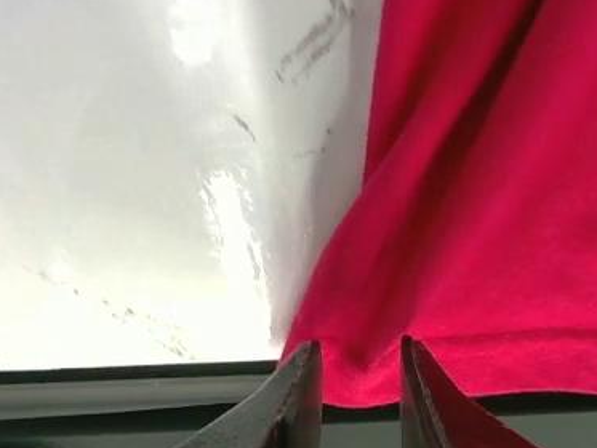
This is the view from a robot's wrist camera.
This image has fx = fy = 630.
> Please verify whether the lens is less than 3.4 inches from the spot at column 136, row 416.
no
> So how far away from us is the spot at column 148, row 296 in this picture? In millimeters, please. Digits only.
164
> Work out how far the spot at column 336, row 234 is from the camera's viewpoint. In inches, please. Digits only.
5.7
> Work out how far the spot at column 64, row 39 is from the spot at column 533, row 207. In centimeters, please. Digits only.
9.7
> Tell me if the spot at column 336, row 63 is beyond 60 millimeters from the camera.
yes
